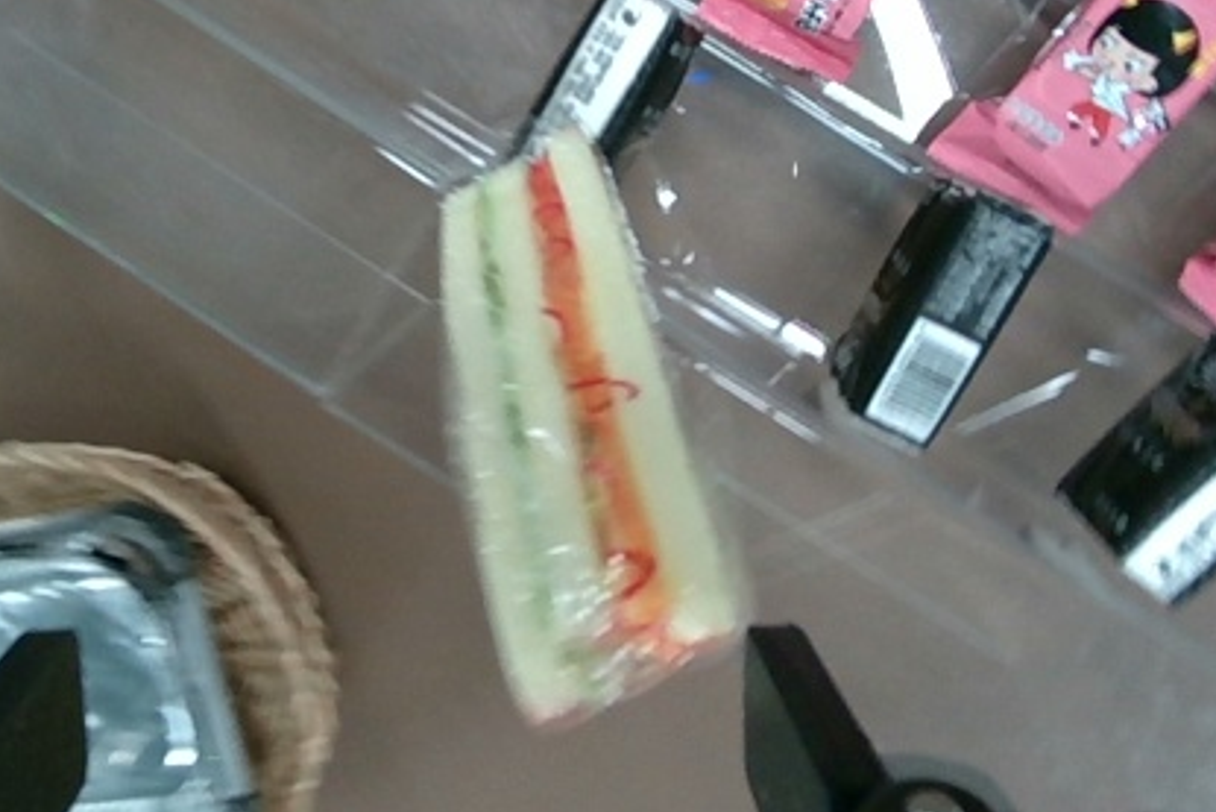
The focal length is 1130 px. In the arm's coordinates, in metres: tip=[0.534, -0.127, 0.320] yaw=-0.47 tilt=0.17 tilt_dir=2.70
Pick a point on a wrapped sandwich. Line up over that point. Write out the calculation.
Wrapped sandwich: pixel (578, 426)
Spot straight below the gripper: (542, 412)
Error right in the picture ≈ 0.009 m
Error up in the picture ≈ -0.001 m
Picture right, in the arm's axes = (cos(yaw), sin(yaw)) = (cos(-0.47), sin(-0.47)) = (0.892, -0.453)
Picture up, in the arm's axes = (-sin(yaw), cos(yaw)) = (0.453, 0.892)
Move = error right × picture right + error up × picture up = 0.009 × (0.892, -0.453) + (-0.001) × (0.453, 0.892) = (0.008, -0.005) m
Target = tip + move = (0.534, -0.127) + (0.008, -0.005) = (0.542, -0.132) m
Length of the move = √(0.008² + (-0.005)²) = 0.009 m
Lined up to begin with (within 0.02 m)? 0.009 < 0.02, so yes
